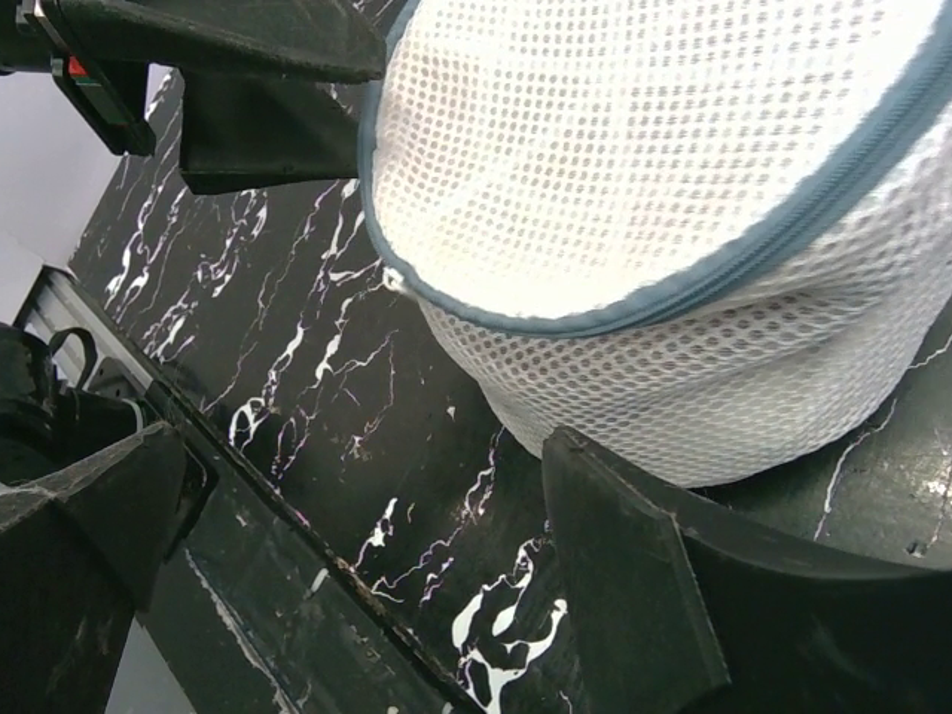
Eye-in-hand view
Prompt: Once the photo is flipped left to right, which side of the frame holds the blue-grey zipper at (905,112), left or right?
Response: Left.

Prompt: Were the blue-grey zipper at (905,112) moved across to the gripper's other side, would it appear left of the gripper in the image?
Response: Yes.

